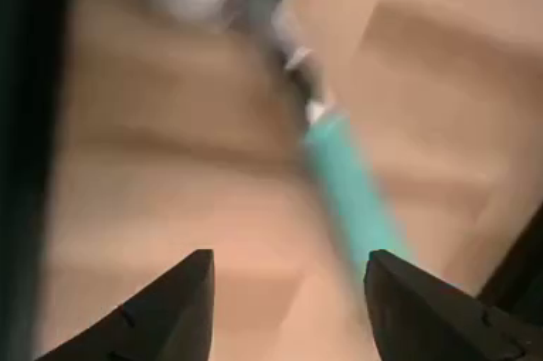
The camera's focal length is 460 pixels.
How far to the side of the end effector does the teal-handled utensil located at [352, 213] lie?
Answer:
1.7 cm right
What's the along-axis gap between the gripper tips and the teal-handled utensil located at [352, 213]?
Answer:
3.0 cm
